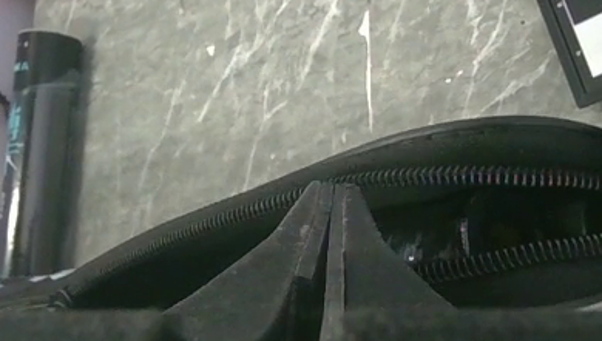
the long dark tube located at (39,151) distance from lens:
73.4 centimetres
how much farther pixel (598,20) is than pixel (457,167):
21.4 centimetres
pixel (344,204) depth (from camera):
12.7 centimetres
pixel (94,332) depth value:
3.5 centimetres
